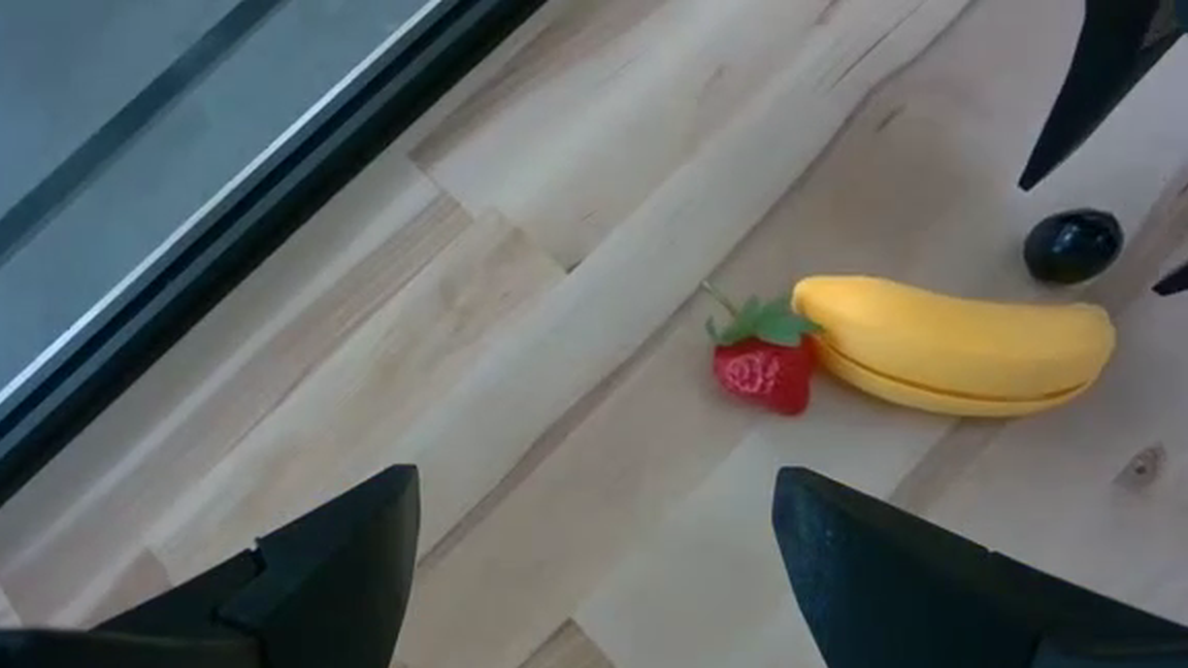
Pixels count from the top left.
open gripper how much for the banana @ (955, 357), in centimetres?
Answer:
Roughly 3.6 cm.
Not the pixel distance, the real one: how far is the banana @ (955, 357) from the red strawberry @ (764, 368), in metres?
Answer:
About 0.055 m.
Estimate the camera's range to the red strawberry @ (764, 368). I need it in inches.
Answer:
8.1 in or so.
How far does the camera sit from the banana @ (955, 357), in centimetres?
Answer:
About 19.6 cm from the camera.
